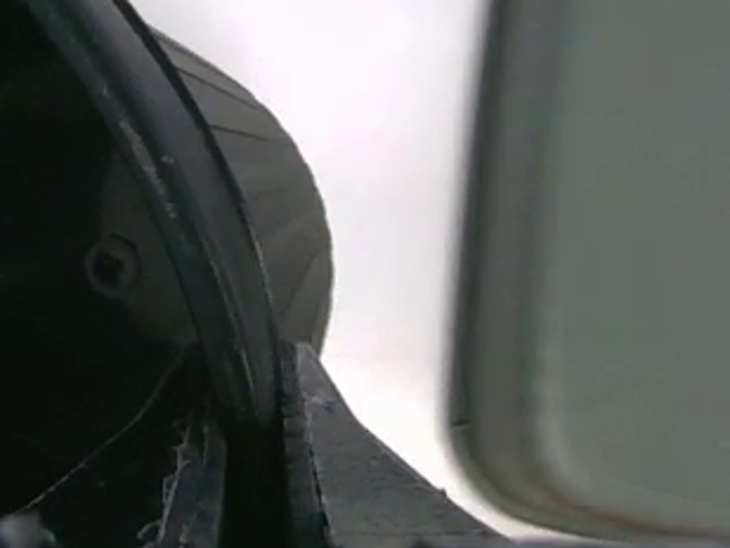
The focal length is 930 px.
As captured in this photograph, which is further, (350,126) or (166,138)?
(350,126)

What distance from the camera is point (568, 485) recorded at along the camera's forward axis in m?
0.456

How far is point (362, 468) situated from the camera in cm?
9.3

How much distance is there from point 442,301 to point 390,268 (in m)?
0.034

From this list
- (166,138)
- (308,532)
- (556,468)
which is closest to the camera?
(308,532)

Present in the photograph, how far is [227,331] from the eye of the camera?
104 millimetres

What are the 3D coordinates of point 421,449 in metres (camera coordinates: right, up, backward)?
(0.029, -0.092, -0.497)

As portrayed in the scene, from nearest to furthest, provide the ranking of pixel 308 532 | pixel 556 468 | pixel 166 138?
pixel 308 532
pixel 166 138
pixel 556 468

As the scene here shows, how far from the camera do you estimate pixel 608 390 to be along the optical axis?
1.529 feet

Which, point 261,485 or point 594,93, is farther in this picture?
point 594,93

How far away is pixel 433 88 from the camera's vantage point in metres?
0.515

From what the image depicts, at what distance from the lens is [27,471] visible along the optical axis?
207 mm

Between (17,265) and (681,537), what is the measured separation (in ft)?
1.242

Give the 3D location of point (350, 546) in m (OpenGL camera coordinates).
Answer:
(-0.001, -0.020, -0.070)

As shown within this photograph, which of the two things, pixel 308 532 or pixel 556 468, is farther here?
pixel 556 468

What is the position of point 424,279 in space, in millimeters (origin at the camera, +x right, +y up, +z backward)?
(30, -3, -505)

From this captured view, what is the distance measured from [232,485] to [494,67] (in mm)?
450

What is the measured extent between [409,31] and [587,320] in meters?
0.182

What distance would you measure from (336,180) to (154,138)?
1.290 ft

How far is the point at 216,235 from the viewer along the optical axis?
0.105 meters

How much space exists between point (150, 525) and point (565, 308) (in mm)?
402

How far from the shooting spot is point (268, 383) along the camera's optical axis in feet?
0.363

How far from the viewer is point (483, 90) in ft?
1.714
